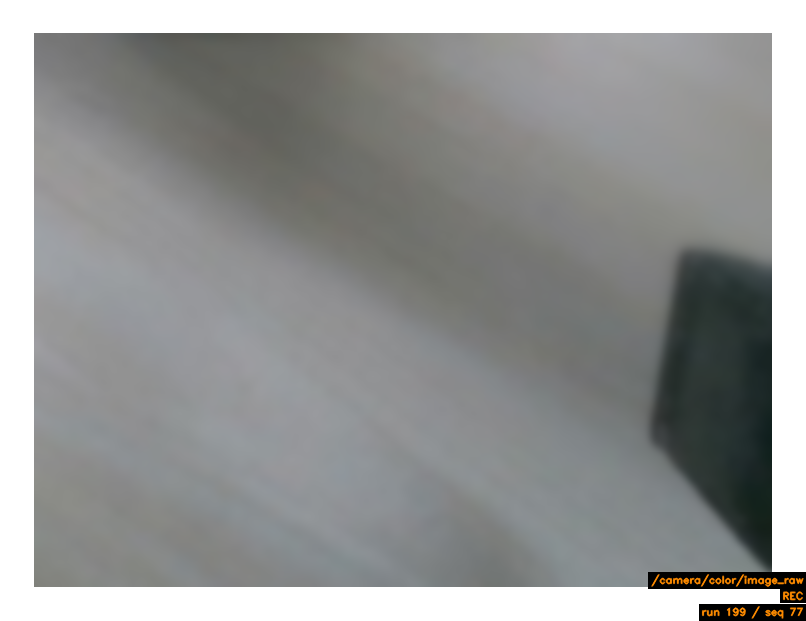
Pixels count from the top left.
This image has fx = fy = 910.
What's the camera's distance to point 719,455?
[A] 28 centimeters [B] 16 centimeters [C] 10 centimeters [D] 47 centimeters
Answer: C
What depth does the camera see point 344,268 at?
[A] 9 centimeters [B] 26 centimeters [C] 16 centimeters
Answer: C
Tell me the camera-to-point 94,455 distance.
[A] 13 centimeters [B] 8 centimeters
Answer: A
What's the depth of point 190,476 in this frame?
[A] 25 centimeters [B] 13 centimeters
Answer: B
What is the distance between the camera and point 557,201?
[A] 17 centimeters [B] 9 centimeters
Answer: A
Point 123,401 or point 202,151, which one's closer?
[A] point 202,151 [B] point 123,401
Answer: B
